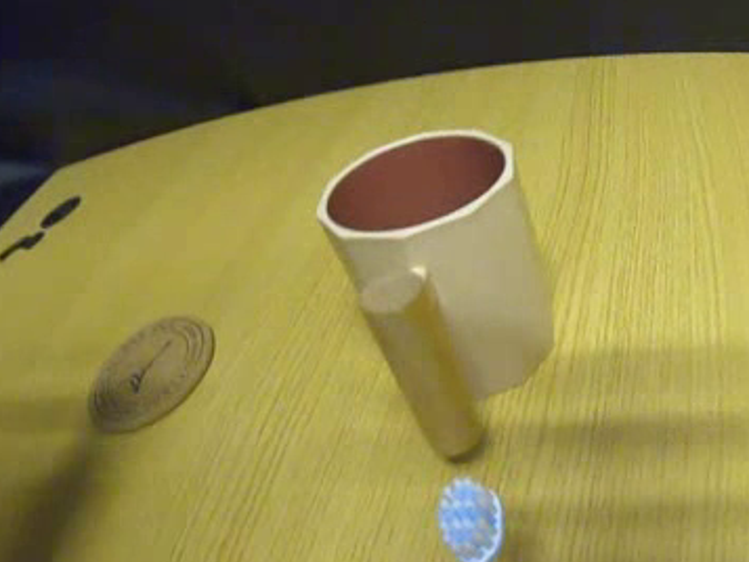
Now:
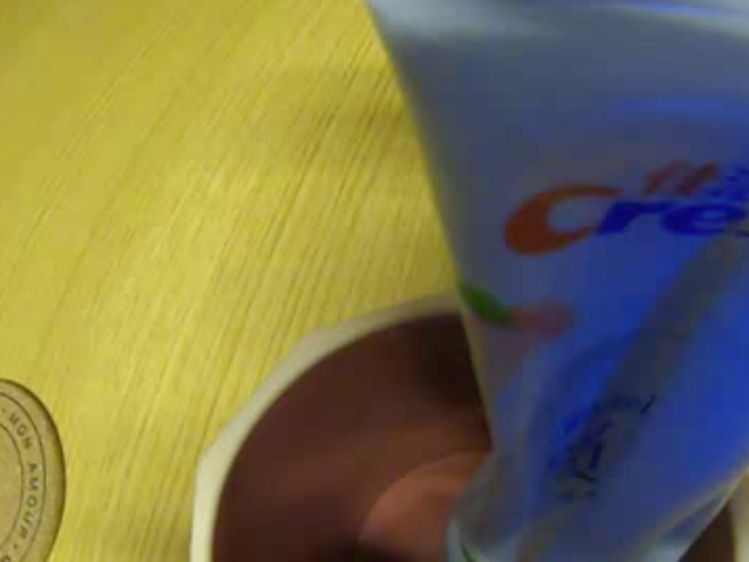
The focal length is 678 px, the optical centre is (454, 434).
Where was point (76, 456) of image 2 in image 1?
[224, 339]
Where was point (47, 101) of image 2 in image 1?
[206, 195]
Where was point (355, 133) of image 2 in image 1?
hidden
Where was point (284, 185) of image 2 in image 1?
hidden
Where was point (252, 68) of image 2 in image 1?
[332, 165]
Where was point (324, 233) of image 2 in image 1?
hidden
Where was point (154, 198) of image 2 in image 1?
[278, 226]
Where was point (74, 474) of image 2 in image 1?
[222, 347]
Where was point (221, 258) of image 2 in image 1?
[317, 242]
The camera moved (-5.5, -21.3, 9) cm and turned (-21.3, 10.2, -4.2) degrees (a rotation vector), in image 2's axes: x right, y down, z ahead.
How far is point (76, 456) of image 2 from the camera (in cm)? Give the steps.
In image 1: (224, 339)
Lens distortion: too large to triangulate
Estimated depth ≈ 20.8 cm
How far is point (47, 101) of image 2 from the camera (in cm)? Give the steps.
In image 1: (206, 195)
Lens distortion: too large to triangulate
Estimated depth ≈ 25.4 cm
